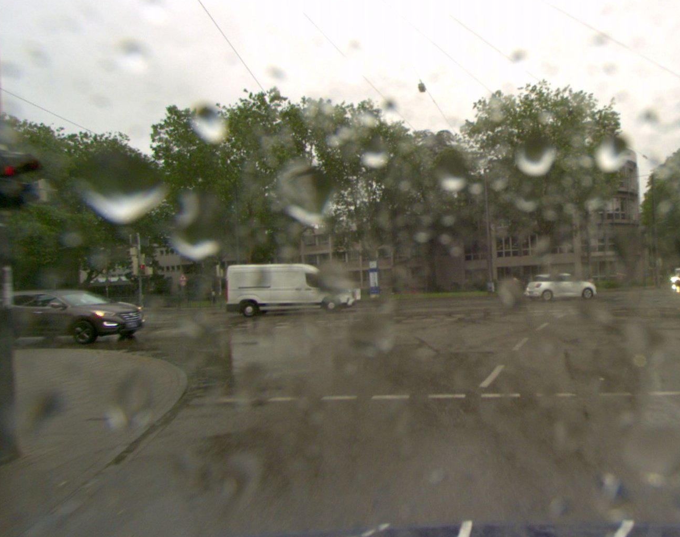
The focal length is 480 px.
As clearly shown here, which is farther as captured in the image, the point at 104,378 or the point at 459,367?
the point at 104,378

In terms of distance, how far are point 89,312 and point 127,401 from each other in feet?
32.5

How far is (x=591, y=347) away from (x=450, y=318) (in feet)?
28.3

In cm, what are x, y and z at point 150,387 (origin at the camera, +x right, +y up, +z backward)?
(-299, -202, -914)

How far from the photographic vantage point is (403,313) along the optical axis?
2112cm

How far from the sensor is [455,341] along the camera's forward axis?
11.6 meters

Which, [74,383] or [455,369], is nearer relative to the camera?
[455,369]

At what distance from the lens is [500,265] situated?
59.8 m

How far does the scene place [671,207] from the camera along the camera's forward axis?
201 ft

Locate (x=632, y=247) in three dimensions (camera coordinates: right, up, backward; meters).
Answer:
(36.30, 2.80, -52.39)

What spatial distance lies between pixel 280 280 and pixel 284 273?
342 mm

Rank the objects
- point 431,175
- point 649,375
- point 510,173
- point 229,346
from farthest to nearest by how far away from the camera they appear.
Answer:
point 431,175, point 510,173, point 229,346, point 649,375

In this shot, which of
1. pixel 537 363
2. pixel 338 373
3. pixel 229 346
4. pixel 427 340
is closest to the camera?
pixel 537 363

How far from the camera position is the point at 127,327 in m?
17.6

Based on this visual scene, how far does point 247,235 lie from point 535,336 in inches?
2106

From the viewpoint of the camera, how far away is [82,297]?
740 inches

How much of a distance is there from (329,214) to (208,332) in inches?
1171

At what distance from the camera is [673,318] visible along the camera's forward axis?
12396mm

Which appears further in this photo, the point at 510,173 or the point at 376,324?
the point at 510,173

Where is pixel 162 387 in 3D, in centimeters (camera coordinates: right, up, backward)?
(-278, -202, -905)

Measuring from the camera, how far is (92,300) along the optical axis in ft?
61.7

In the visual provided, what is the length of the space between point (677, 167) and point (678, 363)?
244 ft

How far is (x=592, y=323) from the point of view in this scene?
12.7 meters
